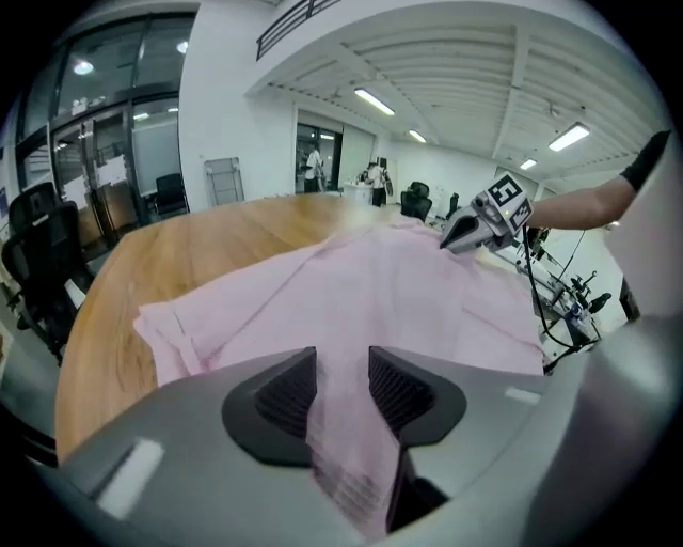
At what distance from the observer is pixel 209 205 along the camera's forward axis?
2.475m

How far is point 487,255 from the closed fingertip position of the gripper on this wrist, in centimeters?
60.1

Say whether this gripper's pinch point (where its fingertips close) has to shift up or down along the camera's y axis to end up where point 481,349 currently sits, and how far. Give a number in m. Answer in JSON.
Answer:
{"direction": "down", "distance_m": 0.048}

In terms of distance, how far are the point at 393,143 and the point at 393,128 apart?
0.939 meters

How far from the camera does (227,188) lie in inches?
99.83

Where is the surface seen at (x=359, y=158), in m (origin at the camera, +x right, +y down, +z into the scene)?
(0.672, -3.876, 4.917)

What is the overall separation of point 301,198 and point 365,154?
5.834 m

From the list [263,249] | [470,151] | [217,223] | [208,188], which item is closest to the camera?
[263,249]

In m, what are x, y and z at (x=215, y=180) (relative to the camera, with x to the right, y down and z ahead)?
(-2.299, -1.668, 2.301)

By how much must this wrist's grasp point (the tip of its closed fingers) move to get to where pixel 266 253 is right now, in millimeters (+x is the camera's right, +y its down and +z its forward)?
(-150, -85, 185)

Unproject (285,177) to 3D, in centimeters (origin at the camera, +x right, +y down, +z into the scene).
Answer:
(-127.7, -218.0, 339.1)

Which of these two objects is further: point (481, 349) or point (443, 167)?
point (443, 167)

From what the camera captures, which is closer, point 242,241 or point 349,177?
point 242,241

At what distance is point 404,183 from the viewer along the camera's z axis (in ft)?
18.621

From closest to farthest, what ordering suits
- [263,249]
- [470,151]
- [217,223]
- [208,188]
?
[263,249] < [217,223] < [208,188] < [470,151]

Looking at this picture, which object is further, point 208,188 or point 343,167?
point 343,167

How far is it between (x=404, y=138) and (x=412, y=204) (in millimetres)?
5035

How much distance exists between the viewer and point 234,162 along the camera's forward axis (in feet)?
7.881

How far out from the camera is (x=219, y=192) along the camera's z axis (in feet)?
8.055

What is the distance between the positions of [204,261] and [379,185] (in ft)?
16.070

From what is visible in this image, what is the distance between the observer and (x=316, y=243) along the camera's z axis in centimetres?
35.1

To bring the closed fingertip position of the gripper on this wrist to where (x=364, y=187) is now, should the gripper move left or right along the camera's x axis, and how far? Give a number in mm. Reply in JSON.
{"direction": "right", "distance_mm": 672}

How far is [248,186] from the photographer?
2869 millimetres

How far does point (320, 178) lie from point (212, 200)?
2430 millimetres

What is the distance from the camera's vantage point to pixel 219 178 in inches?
92.26

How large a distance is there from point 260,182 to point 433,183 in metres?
5.606

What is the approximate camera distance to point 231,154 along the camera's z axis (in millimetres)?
2308
